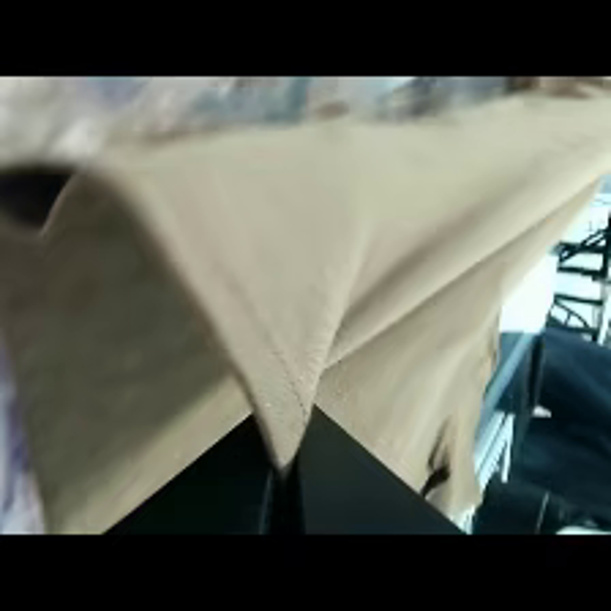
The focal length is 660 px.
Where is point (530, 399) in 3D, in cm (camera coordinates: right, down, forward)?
(43.5, 14.8, 116.0)

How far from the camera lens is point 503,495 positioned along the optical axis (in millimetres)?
783

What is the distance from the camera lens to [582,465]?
1310 millimetres

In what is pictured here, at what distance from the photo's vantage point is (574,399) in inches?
53.97

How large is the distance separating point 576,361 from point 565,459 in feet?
0.701

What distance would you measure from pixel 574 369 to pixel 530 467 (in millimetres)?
233

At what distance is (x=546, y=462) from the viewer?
4.357 ft

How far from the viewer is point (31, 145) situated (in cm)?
19.7

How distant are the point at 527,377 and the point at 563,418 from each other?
1.124 ft

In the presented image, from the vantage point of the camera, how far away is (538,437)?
4.478 feet

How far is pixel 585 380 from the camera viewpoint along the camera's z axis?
1.371 metres

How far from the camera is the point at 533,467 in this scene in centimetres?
132.7

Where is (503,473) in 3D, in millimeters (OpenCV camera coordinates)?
(299, 215, 896)

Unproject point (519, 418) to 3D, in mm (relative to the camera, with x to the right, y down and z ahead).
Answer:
(388, 170, 1082)

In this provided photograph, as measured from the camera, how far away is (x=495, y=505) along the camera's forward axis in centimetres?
77.6
